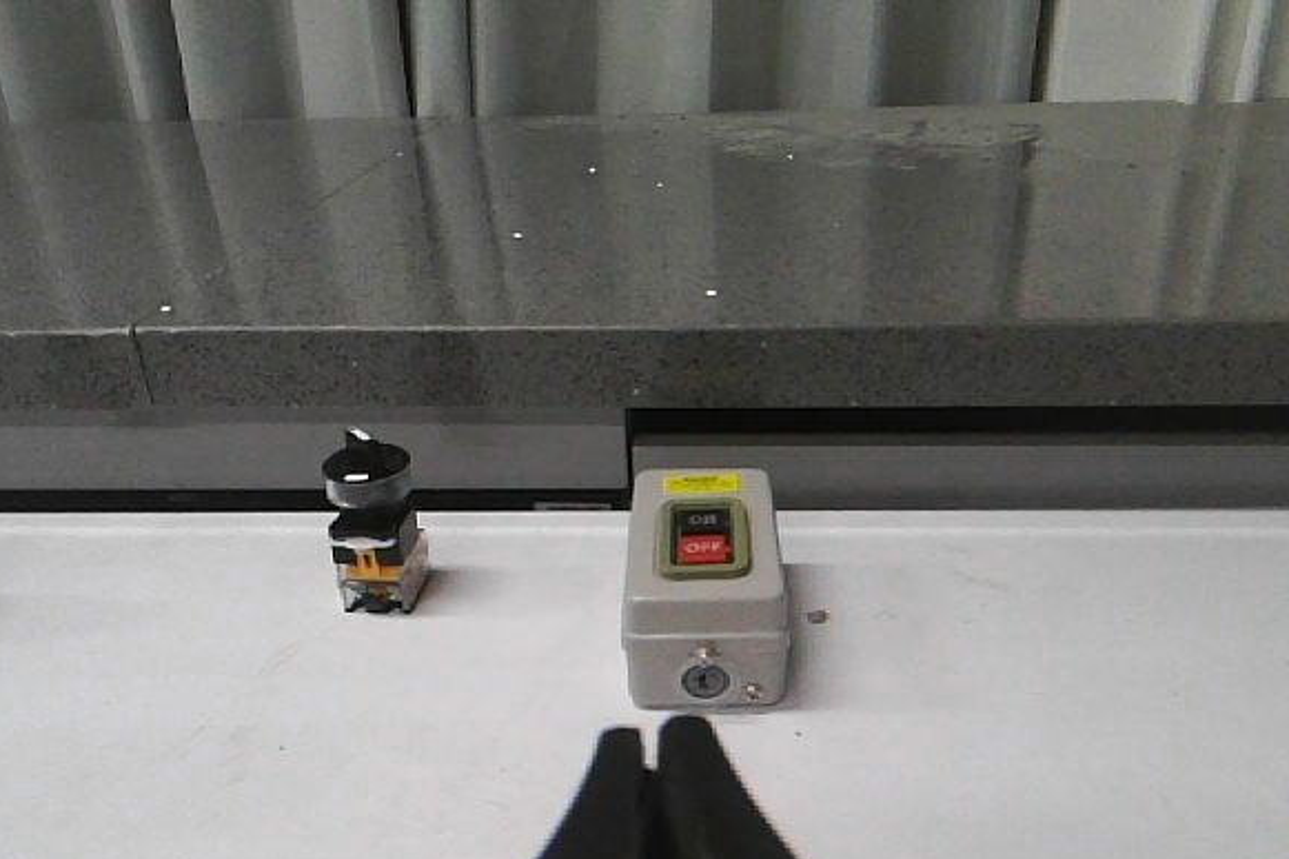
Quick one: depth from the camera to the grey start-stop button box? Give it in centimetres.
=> 37.5 cm
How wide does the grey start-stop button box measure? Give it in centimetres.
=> 5.4 cm
